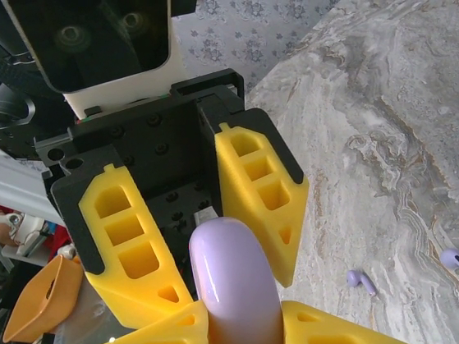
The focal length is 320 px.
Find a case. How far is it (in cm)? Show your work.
Location: (230, 287)
Opposite edges: (205, 305), (276, 285)
Apparent size = sqrt((276 - 205)^2 + (305 - 285)^2) = 74 px
Actual size: about 1.8 cm
Depth = focal length * actual size / apparent size = 320 * 1.8 / 74 = 7.8 cm
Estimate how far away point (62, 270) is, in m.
0.752
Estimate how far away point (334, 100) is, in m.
0.466
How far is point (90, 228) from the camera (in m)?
0.100
